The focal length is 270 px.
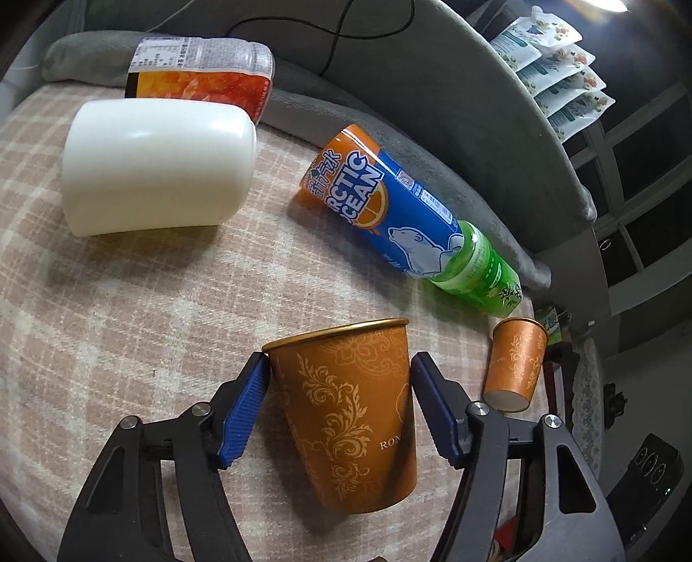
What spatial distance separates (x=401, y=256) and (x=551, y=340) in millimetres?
663

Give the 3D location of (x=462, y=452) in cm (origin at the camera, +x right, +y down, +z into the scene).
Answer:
(3.5, 4.7, 5.9)

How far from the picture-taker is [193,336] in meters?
0.120

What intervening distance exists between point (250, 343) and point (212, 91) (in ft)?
0.487

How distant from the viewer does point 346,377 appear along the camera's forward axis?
90 mm

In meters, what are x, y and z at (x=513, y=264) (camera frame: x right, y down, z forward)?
(0.261, -0.034, 0.342)

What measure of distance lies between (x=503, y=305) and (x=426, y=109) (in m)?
0.221

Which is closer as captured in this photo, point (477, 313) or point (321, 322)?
point (321, 322)

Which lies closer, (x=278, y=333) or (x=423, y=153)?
(x=278, y=333)

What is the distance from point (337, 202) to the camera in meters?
0.178

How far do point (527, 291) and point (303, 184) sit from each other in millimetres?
437

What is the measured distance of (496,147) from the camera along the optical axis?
247 millimetres

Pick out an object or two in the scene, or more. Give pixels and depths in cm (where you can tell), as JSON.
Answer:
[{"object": "orange-labelled bottle", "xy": [203, 74]}, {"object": "orange paper cup", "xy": [350, 411], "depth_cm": 8.9}, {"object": "blue Arctic Ocean bottle", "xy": [381, 203], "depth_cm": 16.9}, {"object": "white cup", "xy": [156, 164], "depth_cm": 8.2}]

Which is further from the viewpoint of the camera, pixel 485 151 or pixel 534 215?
pixel 534 215

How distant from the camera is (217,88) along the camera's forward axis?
0.360ft

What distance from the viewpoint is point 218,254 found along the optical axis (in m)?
0.144

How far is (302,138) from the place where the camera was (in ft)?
0.720

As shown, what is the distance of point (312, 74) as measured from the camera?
19.3cm
